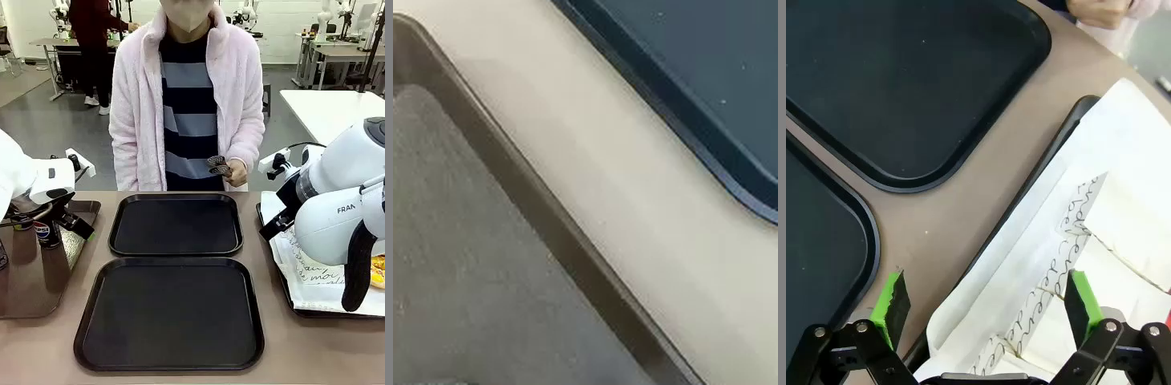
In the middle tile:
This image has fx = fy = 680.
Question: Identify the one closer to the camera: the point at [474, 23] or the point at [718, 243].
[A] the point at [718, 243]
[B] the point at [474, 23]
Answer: A

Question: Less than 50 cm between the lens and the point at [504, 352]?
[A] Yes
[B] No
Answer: A

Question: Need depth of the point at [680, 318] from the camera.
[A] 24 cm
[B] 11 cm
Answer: A

